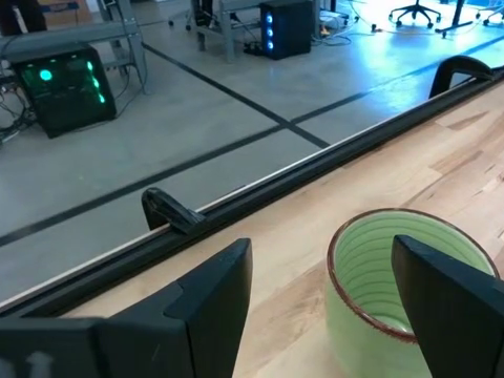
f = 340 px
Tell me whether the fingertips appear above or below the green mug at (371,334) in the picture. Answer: In the picture, the fingertips are above the green mug at (371,334).
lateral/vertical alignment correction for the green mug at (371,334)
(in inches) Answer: 1.1 inches right and 2.5 inches down should do it.
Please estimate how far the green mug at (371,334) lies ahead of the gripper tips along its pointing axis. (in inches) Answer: The green mug at (371,334): 1.2 inches.
